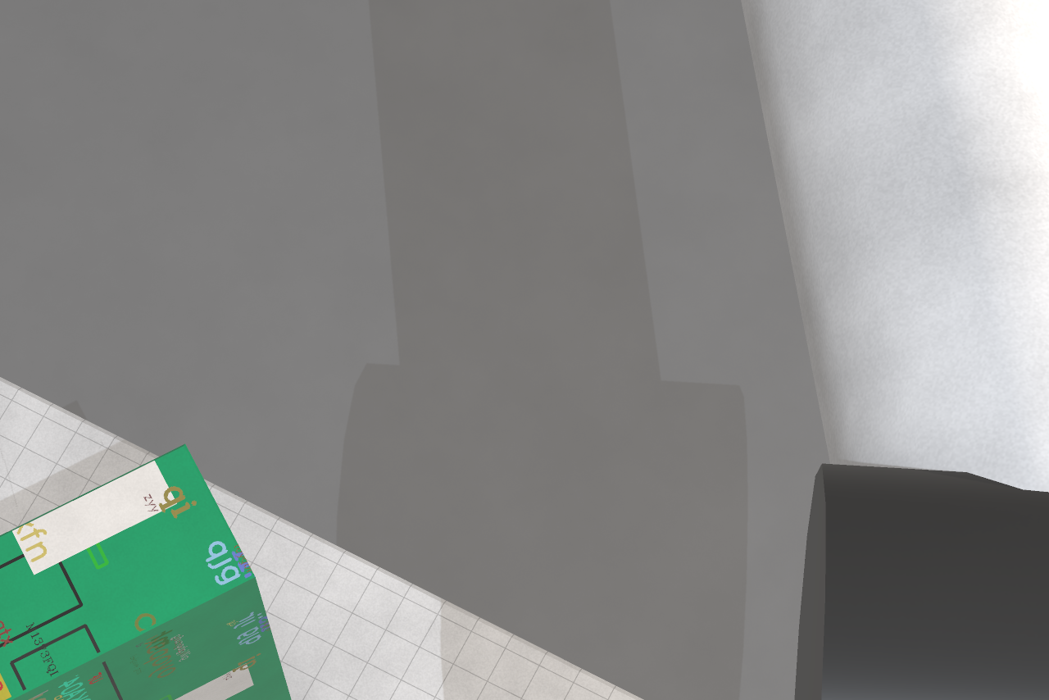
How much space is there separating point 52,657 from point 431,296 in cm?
94.8

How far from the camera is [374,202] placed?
80.34 inches

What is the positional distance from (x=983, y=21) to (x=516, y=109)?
138.7 centimetres

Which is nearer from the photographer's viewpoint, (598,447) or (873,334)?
(873,334)

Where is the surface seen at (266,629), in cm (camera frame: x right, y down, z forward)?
(-8.9, 9.7, 114.6)

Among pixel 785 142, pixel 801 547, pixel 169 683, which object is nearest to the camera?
pixel 785 142

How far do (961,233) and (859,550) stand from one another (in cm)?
8.5

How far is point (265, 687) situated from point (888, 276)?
0.588 metres

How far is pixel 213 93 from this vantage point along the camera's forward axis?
2070 millimetres

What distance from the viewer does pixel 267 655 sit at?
1.171m

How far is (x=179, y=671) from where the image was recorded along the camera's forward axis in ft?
3.735

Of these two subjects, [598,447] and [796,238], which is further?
[598,447]

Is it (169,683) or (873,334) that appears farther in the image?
(169,683)

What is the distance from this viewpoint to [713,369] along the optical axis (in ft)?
6.550

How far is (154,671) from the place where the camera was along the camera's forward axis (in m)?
1.125

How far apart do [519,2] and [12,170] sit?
33.4 centimetres

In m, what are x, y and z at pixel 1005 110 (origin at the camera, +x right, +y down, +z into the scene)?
(0.097, -0.048, 0.668)

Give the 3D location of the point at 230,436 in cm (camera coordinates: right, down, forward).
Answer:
(-17.6, 5.2, 198.5)

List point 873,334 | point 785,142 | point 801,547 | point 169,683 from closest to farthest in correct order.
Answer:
point 873,334
point 785,142
point 169,683
point 801,547

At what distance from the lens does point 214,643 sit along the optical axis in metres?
1.131

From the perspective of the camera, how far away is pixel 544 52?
6.815 ft

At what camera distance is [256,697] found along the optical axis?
120.8 cm
